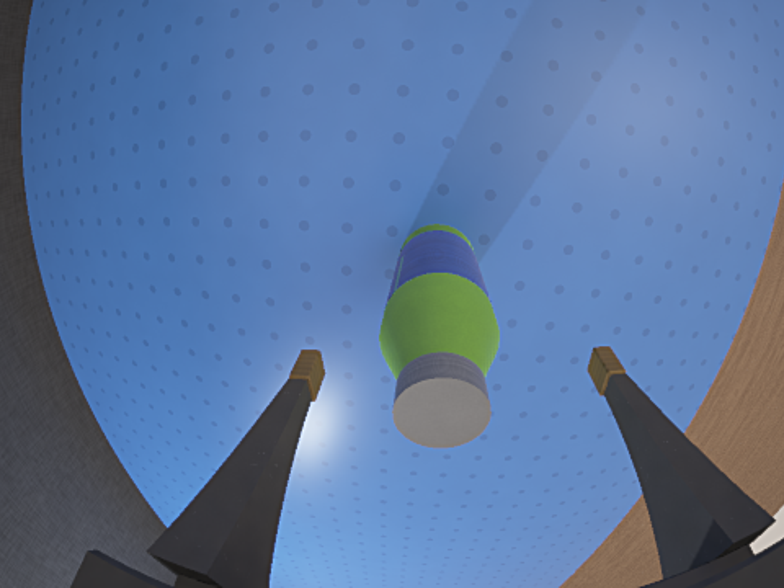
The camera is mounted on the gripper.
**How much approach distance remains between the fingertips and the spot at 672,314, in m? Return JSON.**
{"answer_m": 0.112}

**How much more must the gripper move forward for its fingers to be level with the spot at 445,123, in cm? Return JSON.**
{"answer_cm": 11.8}

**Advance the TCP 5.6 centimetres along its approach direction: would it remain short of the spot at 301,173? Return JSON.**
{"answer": true}

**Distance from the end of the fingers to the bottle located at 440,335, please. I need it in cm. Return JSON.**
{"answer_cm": 1.6}

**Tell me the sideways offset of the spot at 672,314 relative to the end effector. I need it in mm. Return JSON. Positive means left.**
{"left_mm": -184}

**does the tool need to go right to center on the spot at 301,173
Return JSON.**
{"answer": false}

